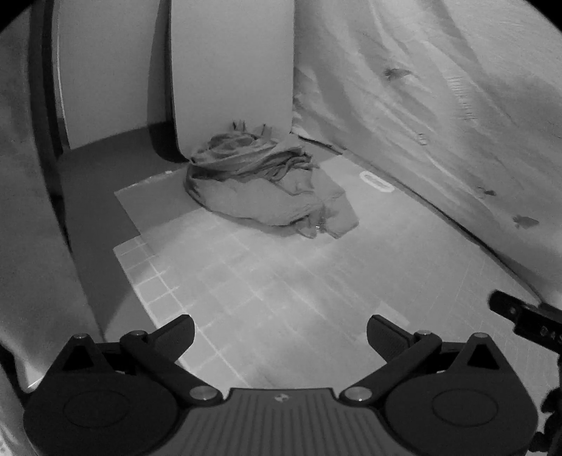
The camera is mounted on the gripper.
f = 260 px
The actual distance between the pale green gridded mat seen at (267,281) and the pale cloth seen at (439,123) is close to 53.0 centimetres.
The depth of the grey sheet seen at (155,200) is 44.5 centimetres.
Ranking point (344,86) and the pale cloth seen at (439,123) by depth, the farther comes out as point (344,86).
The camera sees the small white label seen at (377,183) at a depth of 61.4 centimetres.
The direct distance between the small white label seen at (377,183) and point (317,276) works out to 36.9 centimetres.
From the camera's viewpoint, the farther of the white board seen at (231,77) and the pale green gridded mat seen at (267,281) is the white board.
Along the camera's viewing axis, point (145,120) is 49.0 centimetres out.
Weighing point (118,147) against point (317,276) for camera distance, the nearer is point (317,276).
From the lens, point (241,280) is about 36.5 centimetres away.
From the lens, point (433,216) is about 56.4 centimetres away.
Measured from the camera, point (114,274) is 32.4 centimetres away.
